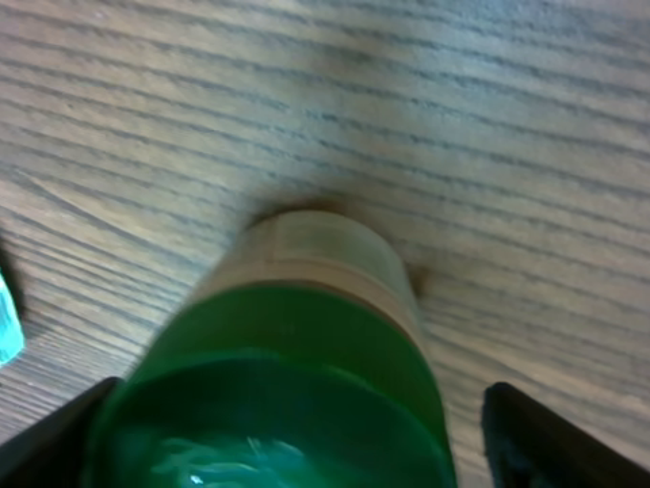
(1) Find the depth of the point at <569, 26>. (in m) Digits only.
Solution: 0.123
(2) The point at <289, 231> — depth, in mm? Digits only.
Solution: 126
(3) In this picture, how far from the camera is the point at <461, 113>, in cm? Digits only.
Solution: 13.2
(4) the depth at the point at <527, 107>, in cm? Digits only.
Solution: 13.0
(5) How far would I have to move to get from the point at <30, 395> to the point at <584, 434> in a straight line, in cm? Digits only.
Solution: 19.8
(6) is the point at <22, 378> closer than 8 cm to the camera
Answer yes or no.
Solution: no
